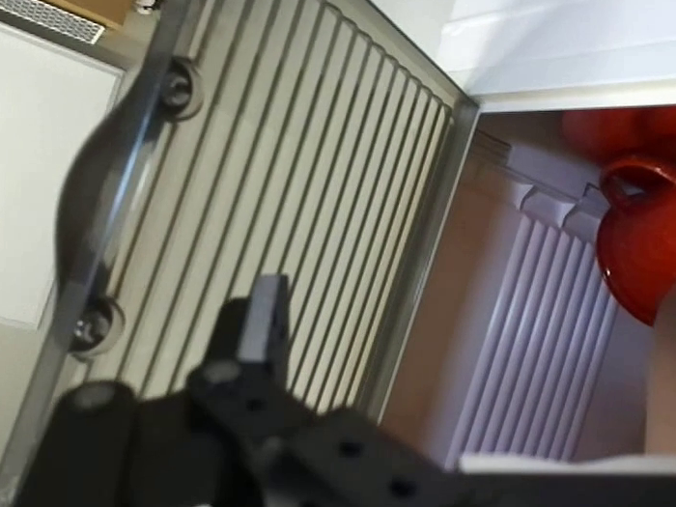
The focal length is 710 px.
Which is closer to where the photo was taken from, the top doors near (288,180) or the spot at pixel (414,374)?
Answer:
The top doors near (288,180)
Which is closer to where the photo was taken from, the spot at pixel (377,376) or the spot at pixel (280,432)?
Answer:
The spot at pixel (280,432)
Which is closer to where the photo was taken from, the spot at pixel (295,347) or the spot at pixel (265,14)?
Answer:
The spot at pixel (265,14)
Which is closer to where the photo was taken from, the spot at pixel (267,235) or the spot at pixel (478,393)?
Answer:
The spot at pixel (267,235)
